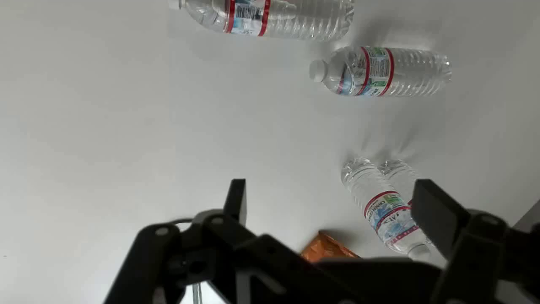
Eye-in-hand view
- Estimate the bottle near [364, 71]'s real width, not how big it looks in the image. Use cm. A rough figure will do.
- ~6 centimeters
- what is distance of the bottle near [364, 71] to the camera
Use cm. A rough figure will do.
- ~39 centimeters
